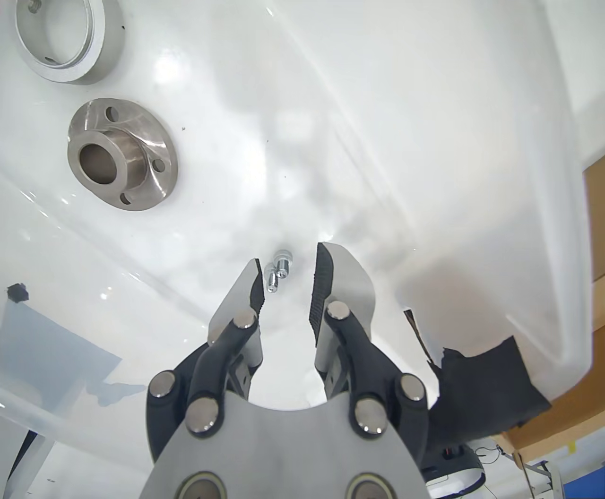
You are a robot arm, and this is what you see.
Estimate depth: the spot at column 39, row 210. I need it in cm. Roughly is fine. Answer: 14
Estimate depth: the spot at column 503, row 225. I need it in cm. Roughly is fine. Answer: 15
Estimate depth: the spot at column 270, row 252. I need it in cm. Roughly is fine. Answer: 16
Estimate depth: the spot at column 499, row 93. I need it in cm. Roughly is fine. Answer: 11
